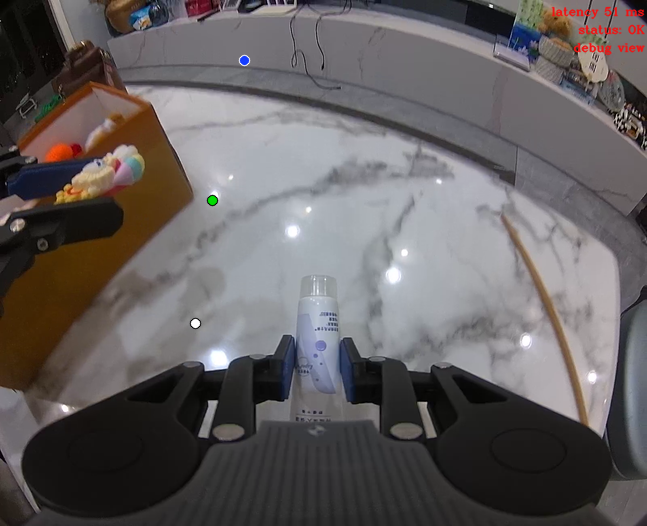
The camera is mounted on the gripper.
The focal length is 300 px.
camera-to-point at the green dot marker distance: 11 in
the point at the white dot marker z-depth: 9 in
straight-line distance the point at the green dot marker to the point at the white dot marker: 5 in
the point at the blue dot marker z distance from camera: 48 in
